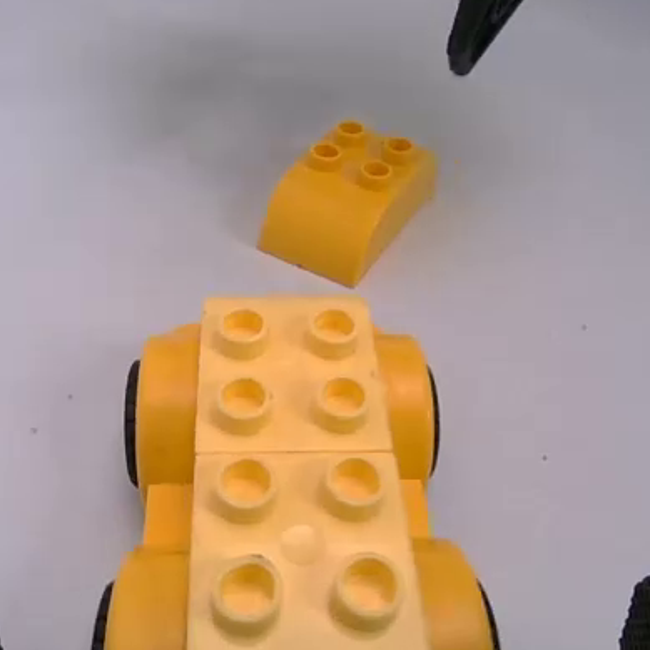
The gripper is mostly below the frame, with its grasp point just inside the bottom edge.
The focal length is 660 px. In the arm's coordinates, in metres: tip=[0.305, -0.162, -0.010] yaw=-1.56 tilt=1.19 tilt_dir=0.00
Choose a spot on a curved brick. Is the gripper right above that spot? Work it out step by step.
Curved brick: pixel (348, 204)
Going straight down, the gripper lands at: (311, 620)
Offset right in the image ~ 0.010 m
Offset up in the image ~ 0.119 m
Image right, in the arm's axes = (cos(yaw), sin(yaw)) = (cos(-1.56), sin(-1.56)) = (0.011, -1.000)
Image up, in the arm's axes = (-sin(yaw), cos(yaw)) = (1.000, 0.011)
Move = offset right * image right + offset up * image up = 0.010 * (0.011, -1.000) + 0.119 * (1.000, 0.011) = (0.119, -0.009) m
New position = tip + move = (0.305, -0.162) + (0.119, -0.009) = (0.424, -0.171) m
Distance to move = sqrt(0.119**2 + (-0.009)**2) = 0.119 m
Lined up (within 0.02 m)? 0.119 >= 0.02, so no
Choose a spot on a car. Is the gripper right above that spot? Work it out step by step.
Car: pixel (291, 537)
Going straight down, the gripper lands at: (311, 620)
Offset right in the image ~ -0.003 m
Offset up in the image ~ 0.008 m
Image right, in the arm's axes = (cos(yaw), sin(yaw)) = (cos(-1.56), sin(-1.56)) = (0.011, -1.000)
Image up, in the arm's axes = (-sin(yaw), cos(yaw)) = (1.000, 0.011)
Move = offset right * image right + offset up * image up = -0.003 * (0.011, -1.000) + 0.008 * (1.000, 0.011) = (0.008, 0.003) m
New position = tip + move = (0.305, -0.162) + (0.008, 0.003) = (0.313, -0.159) m
Distance to move = sqrt(0.008**2 + 0.003**2) = 0.009 m
Lined up (within 0.02 m)? 0.009 < 0.02, so yes
